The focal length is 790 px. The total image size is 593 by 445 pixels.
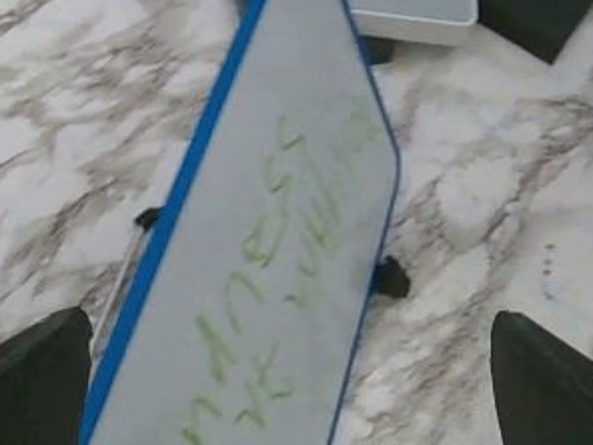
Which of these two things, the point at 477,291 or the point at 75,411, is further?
the point at 477,291

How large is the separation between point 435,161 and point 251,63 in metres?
0.253

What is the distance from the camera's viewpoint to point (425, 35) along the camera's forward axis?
1.776 feet

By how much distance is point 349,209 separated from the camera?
427 millimetres

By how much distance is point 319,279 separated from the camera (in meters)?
0.395

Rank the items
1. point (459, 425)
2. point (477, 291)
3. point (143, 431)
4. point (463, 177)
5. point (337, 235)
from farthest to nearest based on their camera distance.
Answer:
1. point (463, 177)
2. point (477, 291)
3. point (459, 425)
4. point (337, 235)
5. point (143, 431)

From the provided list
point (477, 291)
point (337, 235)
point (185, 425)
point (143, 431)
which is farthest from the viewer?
point (477, 291)

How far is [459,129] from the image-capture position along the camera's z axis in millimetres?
551

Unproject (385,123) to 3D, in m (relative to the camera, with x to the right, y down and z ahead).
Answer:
(0.054, -0.059, 0.471)

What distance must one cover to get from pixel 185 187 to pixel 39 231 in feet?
0.806

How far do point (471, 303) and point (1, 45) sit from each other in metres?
0.365

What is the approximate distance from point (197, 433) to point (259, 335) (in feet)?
0.182

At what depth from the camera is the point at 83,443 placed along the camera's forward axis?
236mm

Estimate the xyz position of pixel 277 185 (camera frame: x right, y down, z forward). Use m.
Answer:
(-0.008, -0.016, 0.342)

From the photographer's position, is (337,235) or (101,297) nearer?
(337,235)

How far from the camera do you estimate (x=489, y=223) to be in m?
0.518

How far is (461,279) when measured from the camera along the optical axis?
0.498 m

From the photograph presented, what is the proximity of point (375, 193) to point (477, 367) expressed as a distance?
0.123 metres

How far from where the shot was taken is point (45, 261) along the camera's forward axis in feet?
1.583

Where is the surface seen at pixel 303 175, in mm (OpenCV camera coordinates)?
(3, -22, 366)

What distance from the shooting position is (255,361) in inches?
13.26

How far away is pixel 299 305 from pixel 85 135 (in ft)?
0.749

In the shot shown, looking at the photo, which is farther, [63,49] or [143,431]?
[63,49]
